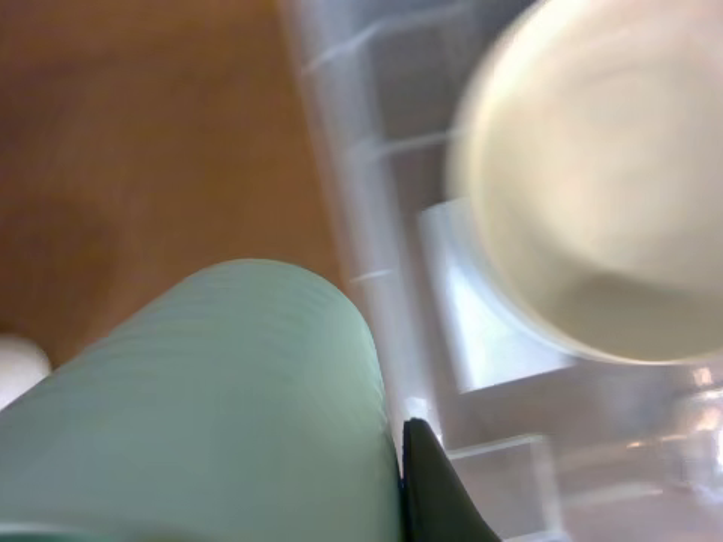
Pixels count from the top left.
- the spot at pixel (571, 197) distance from viewpoint (cm): 28
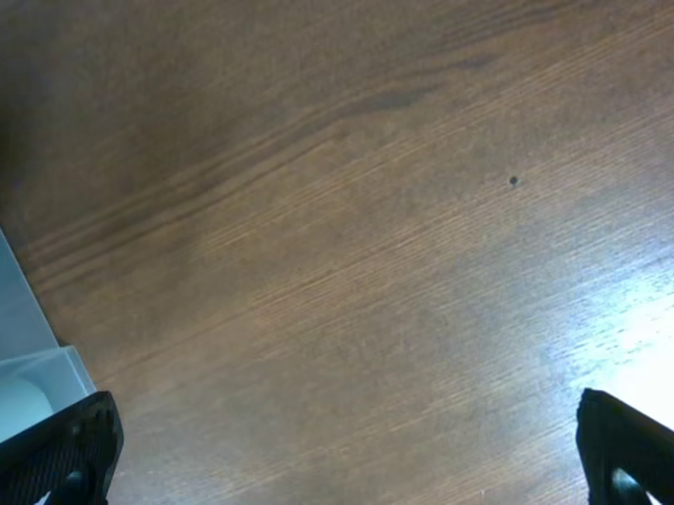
- the spot at pixel (399, 434) distance from viewpoint (cm): 29
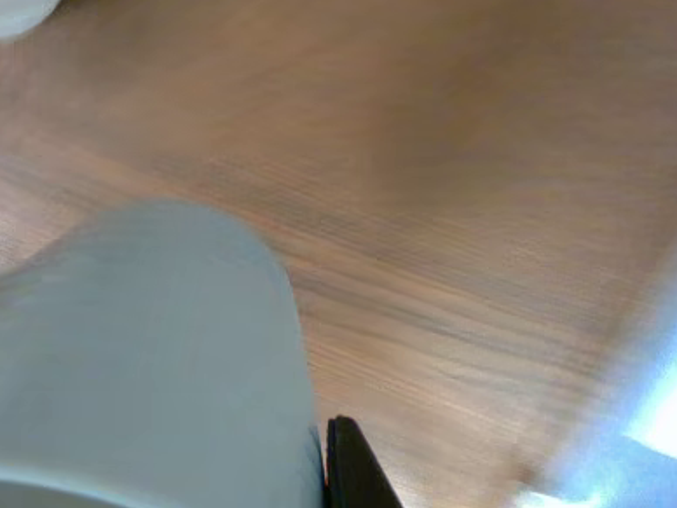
- the spot at pixel (553, 426) distance from viewpoint (cm): 24
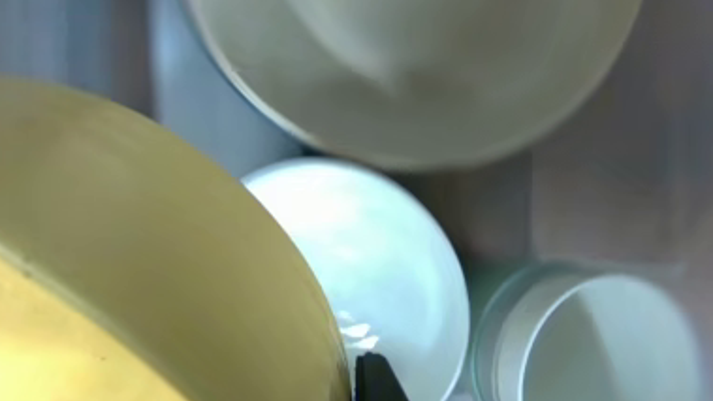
- the spot at pixel (412, 0) distance from viewpoint (cm): 32
